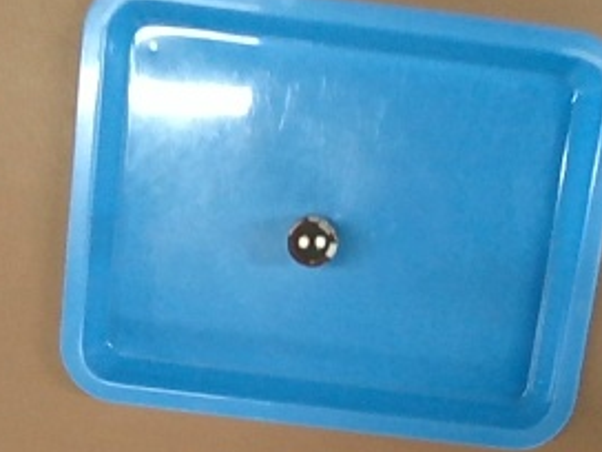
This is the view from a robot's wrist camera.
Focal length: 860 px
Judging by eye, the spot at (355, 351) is 57.3 centimetres from the camera.
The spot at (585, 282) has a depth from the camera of 54.1 centimetres.
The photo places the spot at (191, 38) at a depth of 56.1 centimetres.
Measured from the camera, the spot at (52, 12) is 56.2 centimetres away.
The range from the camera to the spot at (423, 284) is 56.9 centimetres.
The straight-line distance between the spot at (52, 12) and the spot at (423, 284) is 29.4 centimetres.
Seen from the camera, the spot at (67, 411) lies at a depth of 58.0 centimetres.
